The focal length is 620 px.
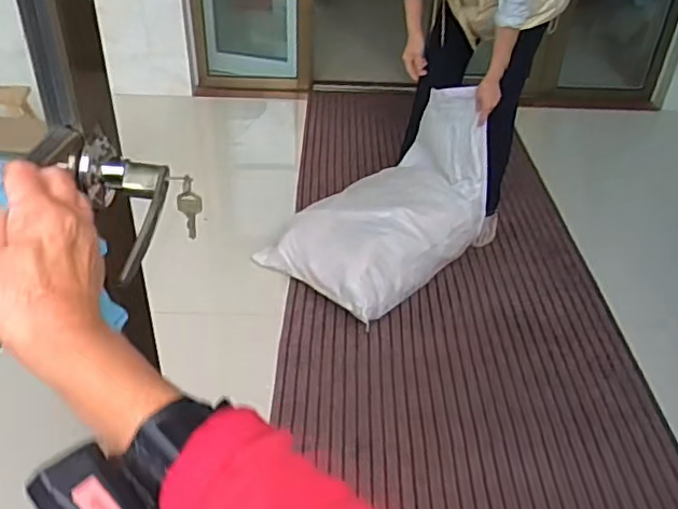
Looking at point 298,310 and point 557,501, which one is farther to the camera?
point 298,310

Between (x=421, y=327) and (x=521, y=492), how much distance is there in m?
0.561

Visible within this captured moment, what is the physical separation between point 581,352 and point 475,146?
2.269 ft

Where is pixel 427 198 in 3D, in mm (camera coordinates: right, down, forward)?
(269, -169, 1905)

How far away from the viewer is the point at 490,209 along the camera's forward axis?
221.6 cm

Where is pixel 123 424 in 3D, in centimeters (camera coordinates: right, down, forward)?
(-11.1, 8.7, 31.9)

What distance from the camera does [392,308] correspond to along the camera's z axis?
1.892m

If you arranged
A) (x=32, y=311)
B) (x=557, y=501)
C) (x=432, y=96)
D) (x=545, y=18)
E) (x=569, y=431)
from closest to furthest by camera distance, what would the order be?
(x=32, y=311) → (x=557, y=501) → (x=569, y=431) → (x=545, y=18) → (x=432, y=96)

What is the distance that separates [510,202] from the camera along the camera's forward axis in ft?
7.310

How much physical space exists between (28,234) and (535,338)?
172.2 centimetres

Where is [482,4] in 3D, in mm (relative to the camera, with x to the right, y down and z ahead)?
(398, -693, 1740)

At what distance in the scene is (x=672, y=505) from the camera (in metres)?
1.476

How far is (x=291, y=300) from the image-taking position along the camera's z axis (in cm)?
195.7

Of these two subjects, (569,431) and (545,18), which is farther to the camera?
(545,18)

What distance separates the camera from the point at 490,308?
1.971m

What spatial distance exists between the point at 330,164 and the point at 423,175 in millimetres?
807

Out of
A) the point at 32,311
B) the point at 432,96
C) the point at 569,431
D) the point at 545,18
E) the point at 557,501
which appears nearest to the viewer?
the point at 32,311

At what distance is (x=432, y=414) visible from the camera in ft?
5.328

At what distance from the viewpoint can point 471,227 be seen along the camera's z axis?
201.5cm

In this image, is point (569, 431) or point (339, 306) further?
point (339, 306)

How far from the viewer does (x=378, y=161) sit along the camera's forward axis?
2.570 meters

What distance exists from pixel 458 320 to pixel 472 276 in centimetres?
22.5

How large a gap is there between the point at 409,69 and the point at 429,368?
37.60 inches
